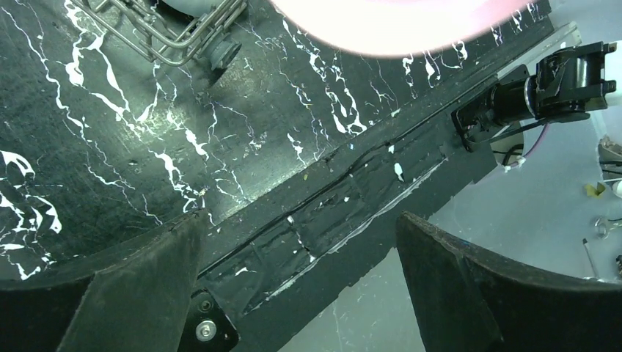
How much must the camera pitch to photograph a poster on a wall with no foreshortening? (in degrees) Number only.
65
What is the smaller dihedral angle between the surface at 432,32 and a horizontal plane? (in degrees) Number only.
40
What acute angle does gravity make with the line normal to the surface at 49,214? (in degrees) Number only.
0
